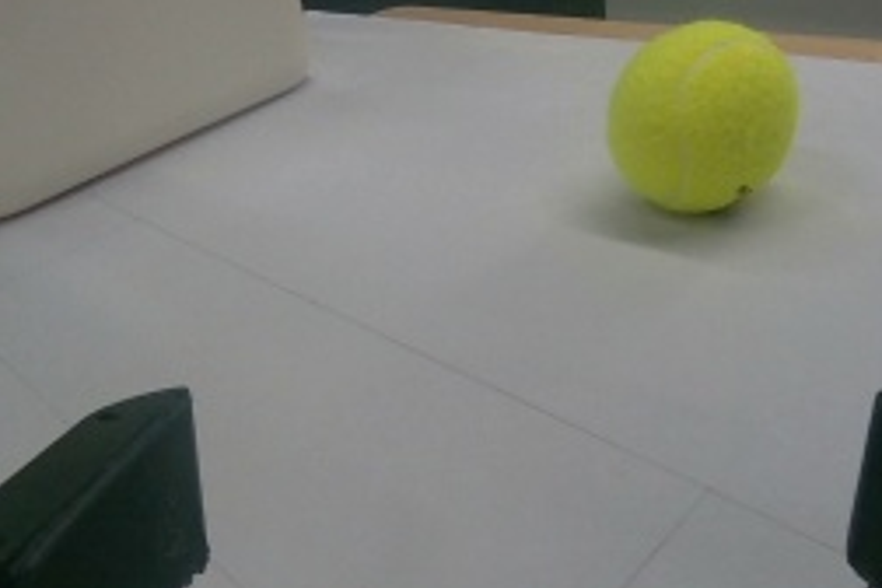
Side to side, the width of the fuzzy yellow-green tennis ball is about six centimetres.
